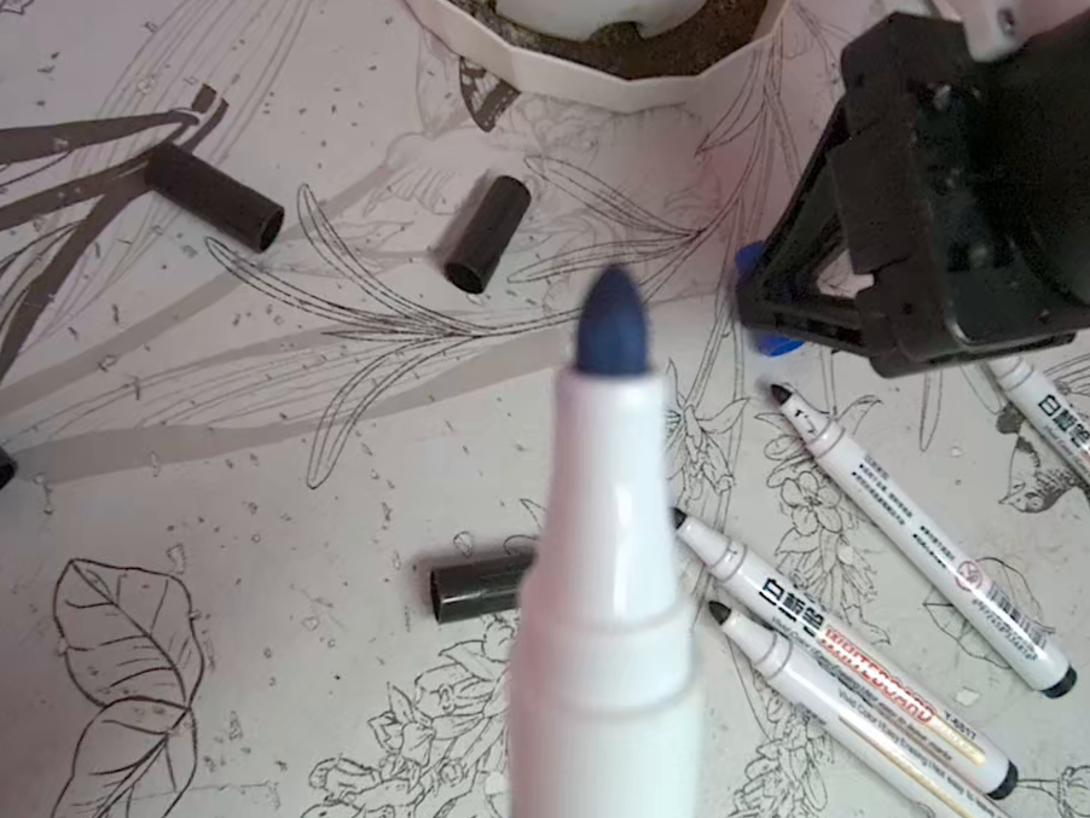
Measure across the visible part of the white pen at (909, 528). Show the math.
Physical span ≈ 13.0 cm
Edges: (770, 389), (1070, 689)
Span in the image = √((1070 − 770)² + (689 − 389)²) = 424 px
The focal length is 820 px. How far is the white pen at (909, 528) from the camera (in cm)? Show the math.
Depth = focal length × physical span ÷ span in the image = 820 × 13.0 ÷ 424 = 25.1 cm
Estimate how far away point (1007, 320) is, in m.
0.167
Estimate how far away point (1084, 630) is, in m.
0.278
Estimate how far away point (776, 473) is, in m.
0.259
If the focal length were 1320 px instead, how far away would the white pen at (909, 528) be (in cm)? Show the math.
Depth = focal length × physical span ÷ span in the image = 1320 × 13.0 ÷ 424 = 40.5 cm
